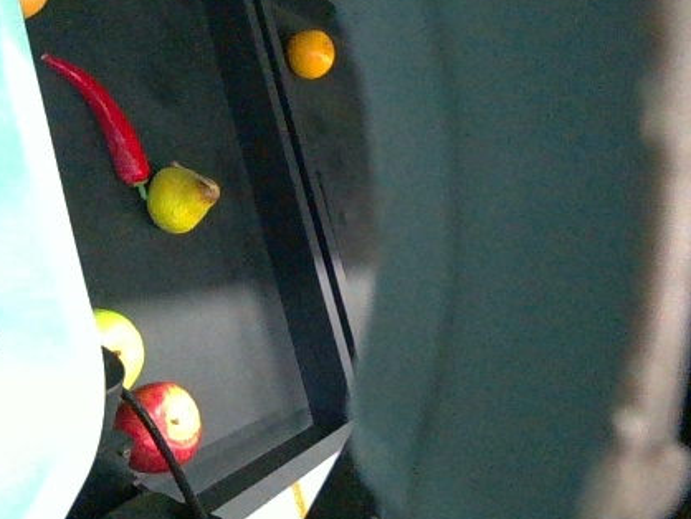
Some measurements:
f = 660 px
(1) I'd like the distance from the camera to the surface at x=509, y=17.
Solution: It's about 2.7 inches away.
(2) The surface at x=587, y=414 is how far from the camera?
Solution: 2.9 inches or so.
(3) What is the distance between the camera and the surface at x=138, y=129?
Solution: The camera is 30.0 inches from the surface at x=138, y=129.
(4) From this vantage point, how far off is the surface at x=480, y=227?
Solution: Roughly 3.0 inches from the viewpoint.
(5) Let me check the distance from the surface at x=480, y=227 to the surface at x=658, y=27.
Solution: Roughly 1.1 inches.
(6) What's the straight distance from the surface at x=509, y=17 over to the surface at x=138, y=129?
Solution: roughly 29.5 inches
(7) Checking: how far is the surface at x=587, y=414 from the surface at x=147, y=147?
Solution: approx 29.6 inches
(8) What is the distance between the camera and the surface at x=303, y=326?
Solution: Roughly 35.8 inches.
